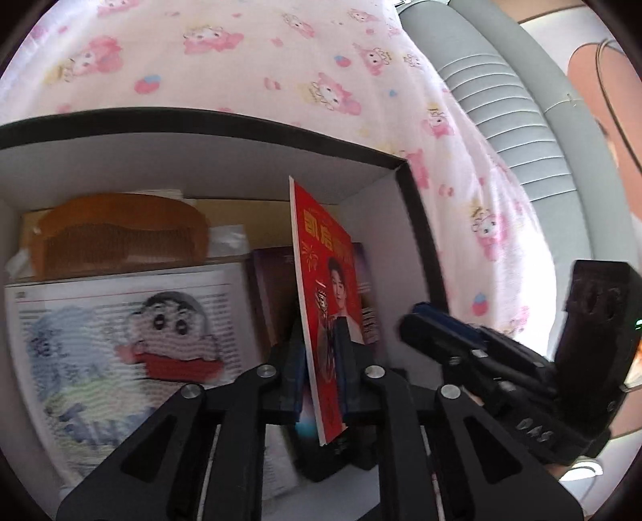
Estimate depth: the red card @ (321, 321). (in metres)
0.111 m
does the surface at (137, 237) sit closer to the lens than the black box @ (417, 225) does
Yes
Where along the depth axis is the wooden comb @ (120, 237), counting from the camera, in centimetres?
11.6 cm
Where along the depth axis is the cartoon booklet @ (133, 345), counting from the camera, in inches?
4.2 in
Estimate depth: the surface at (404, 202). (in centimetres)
18.2 cm
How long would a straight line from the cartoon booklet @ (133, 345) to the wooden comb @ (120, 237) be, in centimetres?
6.7 cm
